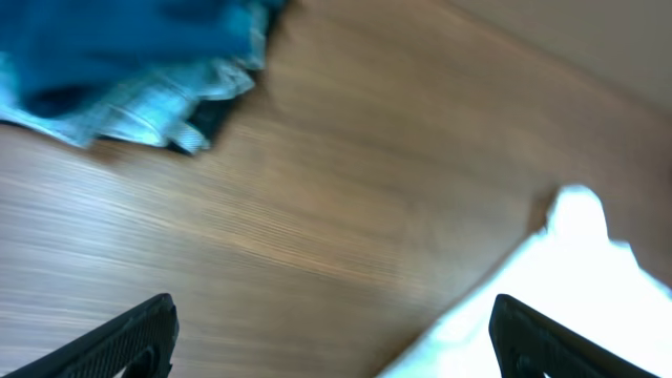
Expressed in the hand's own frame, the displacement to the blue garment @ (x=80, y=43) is sixteen centimetres left, six centimetres up and sixteen centimetres forward.
